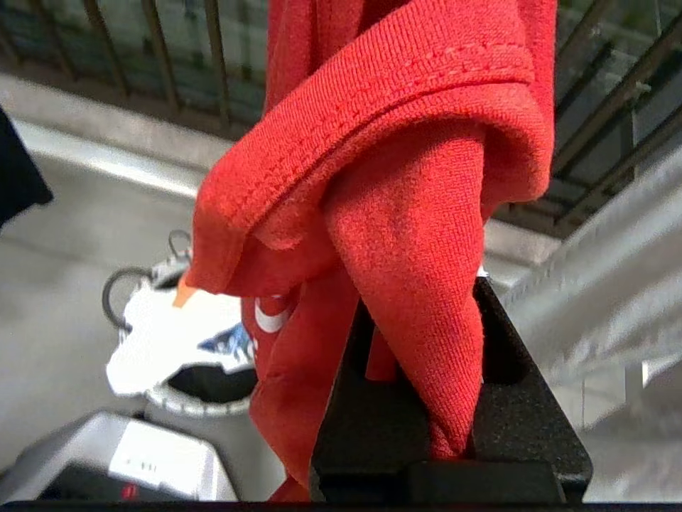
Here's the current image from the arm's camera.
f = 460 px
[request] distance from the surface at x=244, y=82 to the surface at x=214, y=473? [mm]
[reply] approx. 797 millimeters
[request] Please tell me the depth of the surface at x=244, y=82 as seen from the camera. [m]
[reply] approx. 1.003 meters
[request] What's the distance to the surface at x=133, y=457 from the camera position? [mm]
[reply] approx. 886 millimeters
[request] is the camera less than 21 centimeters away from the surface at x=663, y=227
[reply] no
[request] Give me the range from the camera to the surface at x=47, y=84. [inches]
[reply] approx. 43.5 inches
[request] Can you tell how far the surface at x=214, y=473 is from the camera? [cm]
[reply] approx. 88.4 centimeters
